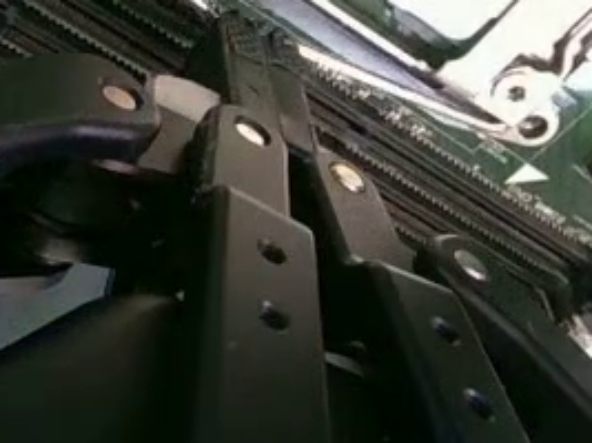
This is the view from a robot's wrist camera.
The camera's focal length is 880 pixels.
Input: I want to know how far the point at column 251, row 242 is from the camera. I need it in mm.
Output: 93 mm
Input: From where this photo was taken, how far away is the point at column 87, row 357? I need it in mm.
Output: 77 mm
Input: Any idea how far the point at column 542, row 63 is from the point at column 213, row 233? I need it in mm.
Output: 98 mm
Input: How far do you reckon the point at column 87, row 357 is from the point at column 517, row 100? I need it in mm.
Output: 115 mm
